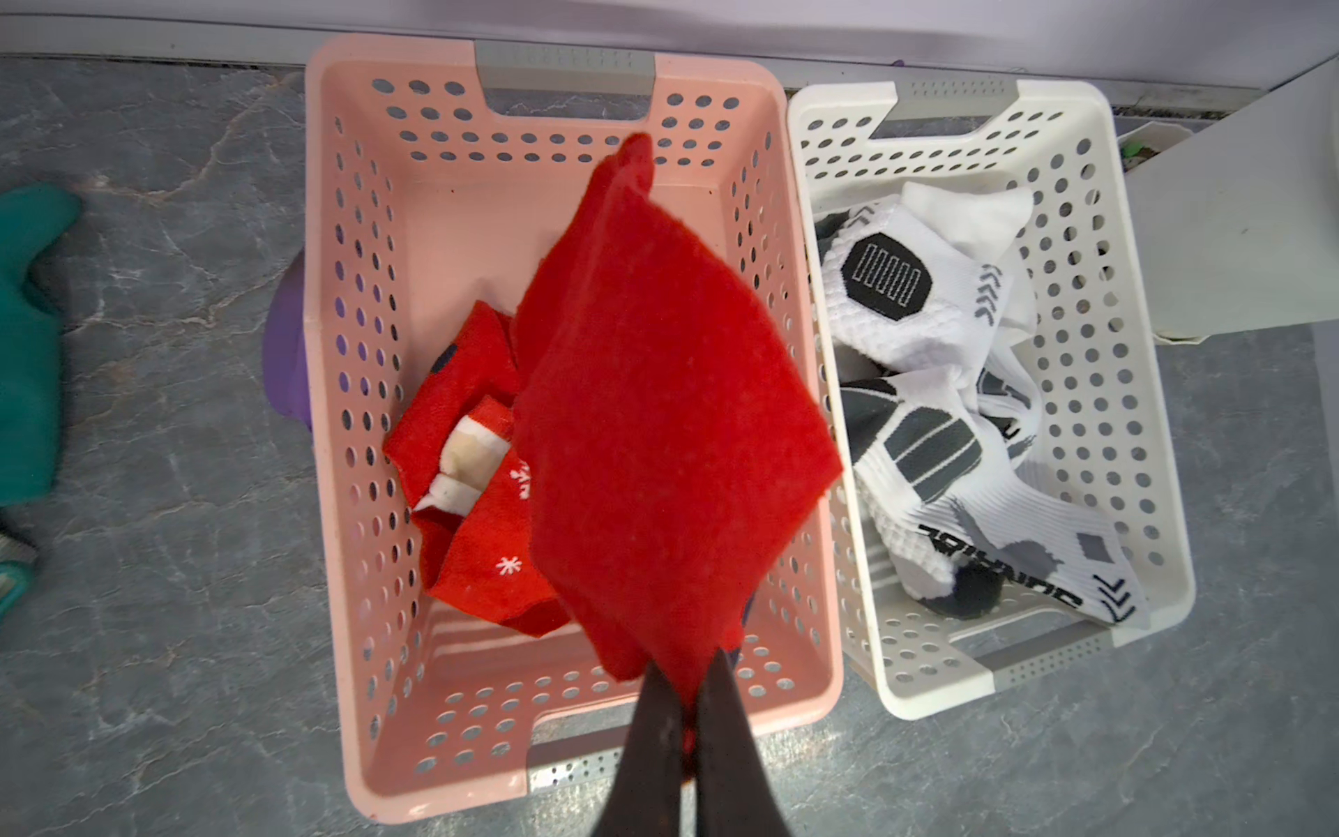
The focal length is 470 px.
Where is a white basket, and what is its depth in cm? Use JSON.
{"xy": [1043, 144], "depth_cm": 30.1}
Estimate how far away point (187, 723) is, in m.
0.238
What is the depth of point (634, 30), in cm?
30.7
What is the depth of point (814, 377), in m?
0.227
